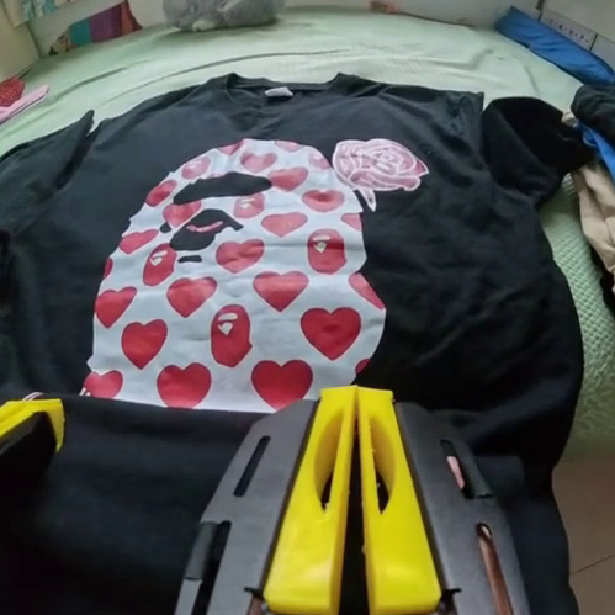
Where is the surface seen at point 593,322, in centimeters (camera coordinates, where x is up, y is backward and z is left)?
(0.3, -20.9, -21.9)

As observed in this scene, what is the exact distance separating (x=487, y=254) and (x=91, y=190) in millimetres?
370

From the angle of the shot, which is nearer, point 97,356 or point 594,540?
point 97,356

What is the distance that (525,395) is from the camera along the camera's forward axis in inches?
7.23

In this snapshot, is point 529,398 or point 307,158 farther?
point 307,158

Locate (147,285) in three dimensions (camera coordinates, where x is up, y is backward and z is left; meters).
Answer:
(0.021, -0.244, 0.117)

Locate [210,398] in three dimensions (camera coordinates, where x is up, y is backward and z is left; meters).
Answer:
(-0.051, -0.194, 0.058)

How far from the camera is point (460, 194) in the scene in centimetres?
27.3

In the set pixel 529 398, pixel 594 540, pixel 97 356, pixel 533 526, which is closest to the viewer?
pixel 533 526

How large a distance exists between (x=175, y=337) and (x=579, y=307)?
294 mm

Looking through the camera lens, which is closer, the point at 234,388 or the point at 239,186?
the point at 234,388

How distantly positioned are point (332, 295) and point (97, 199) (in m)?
0.263

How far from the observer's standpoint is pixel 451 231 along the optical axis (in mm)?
251

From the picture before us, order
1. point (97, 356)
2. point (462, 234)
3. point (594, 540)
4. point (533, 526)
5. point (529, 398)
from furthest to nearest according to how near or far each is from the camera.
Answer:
1. point (594, 540)
2. point (462, 234)
3. point (97, 356)
4. point (529, 398)
5. point (533, 526)

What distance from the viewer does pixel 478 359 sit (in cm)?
19.6

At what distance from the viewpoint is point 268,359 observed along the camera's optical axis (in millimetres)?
203

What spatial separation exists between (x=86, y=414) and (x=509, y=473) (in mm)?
254

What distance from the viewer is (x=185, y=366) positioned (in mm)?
206

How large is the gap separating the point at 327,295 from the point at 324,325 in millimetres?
22

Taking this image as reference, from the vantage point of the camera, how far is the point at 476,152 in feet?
0.987

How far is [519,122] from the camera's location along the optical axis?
0.283 metres

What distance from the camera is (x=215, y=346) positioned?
8.27 inches

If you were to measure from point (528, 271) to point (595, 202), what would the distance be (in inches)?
5.29
